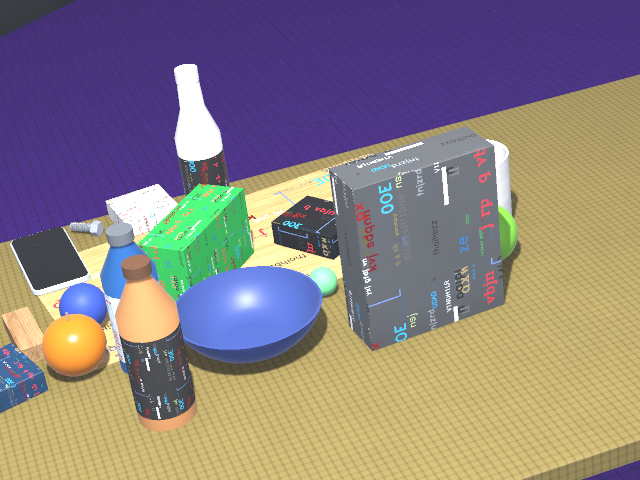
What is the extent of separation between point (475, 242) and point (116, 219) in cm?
56.1

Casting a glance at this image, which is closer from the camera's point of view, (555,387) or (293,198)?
(555,387)

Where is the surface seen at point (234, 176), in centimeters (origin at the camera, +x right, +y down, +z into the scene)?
(-23.2, -17.2, 375.4)

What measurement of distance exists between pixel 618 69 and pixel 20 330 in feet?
9.079

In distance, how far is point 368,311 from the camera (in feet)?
5.070

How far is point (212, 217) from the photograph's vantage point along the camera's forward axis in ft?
5.553

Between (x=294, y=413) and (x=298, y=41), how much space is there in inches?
125.43

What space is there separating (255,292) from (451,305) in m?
0.241

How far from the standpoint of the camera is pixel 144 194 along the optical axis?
75.64 inches

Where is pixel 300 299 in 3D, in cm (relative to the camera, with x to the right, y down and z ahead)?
(-2.3, 7.0, 163.7)

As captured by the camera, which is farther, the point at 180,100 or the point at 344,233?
the point at 180,100

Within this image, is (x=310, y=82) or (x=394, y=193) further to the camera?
(x=310, y=82)

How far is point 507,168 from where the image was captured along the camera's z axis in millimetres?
1728

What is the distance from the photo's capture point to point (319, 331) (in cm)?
162.1

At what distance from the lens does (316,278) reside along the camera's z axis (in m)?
1.668

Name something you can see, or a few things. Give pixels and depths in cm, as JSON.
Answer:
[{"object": "bolt", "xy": [90, 228], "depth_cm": 188.4}]

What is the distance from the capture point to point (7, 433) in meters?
1.519

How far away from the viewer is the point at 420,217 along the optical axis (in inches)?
59.88
